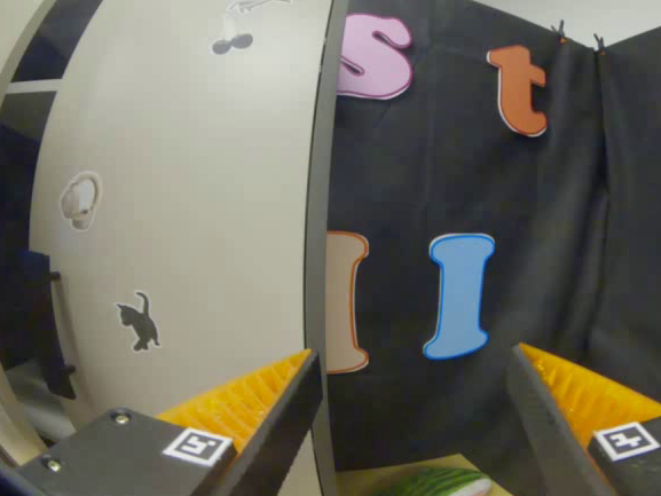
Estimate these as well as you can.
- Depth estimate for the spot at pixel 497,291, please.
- 0.714 m.
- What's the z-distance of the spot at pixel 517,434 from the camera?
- 0.758 m.
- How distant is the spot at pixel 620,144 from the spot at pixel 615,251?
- 0.322 m.
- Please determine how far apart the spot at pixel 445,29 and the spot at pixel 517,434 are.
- 1.156 m.
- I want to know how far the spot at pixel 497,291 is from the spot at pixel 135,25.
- 0.787 m.
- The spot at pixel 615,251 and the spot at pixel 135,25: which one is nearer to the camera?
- The spot at pixel 135,25.
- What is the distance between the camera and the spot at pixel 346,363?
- 0.667 m.
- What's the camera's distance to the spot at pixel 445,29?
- 0.661 m.
